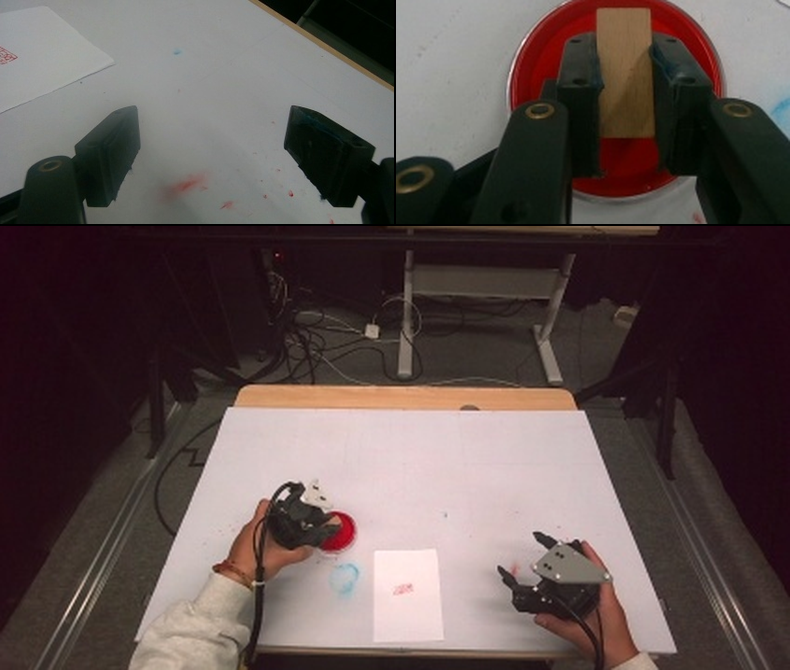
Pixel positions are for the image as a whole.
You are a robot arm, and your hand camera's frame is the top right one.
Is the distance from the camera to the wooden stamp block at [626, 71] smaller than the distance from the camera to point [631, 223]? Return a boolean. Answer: true
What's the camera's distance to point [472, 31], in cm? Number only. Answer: 14
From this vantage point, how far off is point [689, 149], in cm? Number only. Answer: 9
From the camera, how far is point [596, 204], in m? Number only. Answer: 0.13
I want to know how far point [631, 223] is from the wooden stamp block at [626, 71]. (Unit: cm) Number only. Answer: 6
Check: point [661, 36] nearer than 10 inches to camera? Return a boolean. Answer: true
